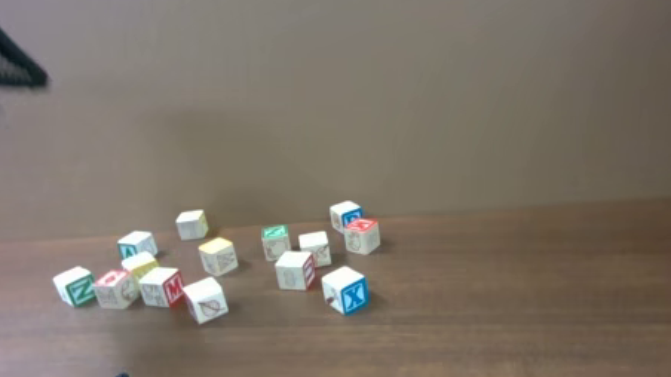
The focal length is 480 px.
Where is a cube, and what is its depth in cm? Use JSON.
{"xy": [297, 261], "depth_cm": 49.7}
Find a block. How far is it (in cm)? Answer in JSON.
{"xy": [343, 282], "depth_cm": 44.7}
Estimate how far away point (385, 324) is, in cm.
43.2
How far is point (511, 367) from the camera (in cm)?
36.6
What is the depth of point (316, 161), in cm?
62.1
